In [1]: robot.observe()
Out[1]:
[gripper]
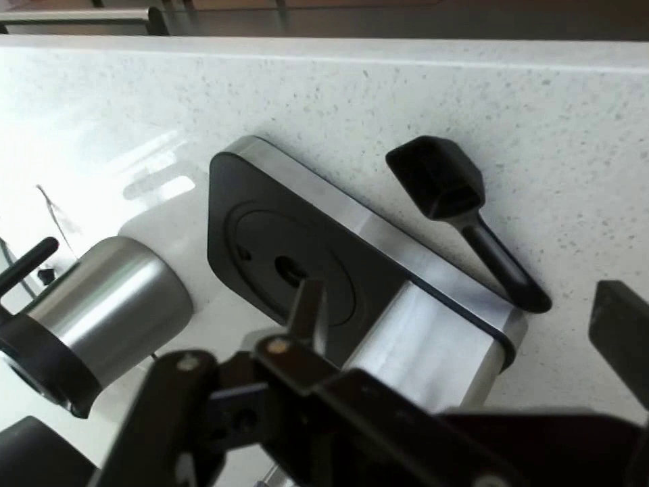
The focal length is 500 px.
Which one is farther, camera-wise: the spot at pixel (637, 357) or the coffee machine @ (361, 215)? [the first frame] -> The coffee machine @ (361, 215)
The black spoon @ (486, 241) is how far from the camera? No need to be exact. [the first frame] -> 12 inches
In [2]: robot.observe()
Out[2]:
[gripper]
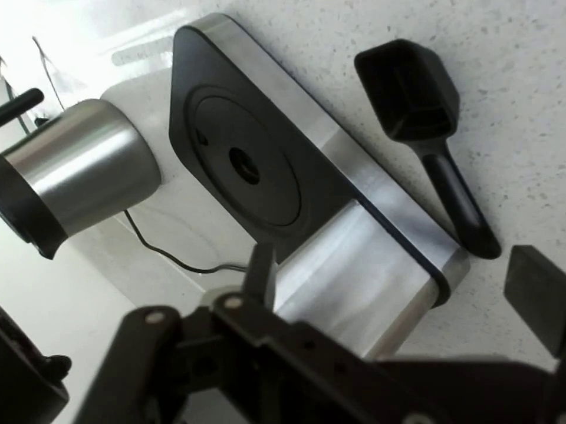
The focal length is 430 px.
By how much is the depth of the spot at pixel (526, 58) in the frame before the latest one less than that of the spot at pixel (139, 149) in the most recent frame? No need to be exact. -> 13 inches
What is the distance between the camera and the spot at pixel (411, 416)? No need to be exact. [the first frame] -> 3 inches
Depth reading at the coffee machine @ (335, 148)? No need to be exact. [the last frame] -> 11 inches
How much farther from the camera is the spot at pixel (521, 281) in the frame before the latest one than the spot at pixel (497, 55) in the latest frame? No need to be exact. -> 5 inches
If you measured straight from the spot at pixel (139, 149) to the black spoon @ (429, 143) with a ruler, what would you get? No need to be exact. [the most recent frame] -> 18 inches
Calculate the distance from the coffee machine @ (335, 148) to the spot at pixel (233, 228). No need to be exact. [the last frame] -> 12 inches
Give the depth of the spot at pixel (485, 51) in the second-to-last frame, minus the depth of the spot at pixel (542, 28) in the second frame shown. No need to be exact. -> 3 inches
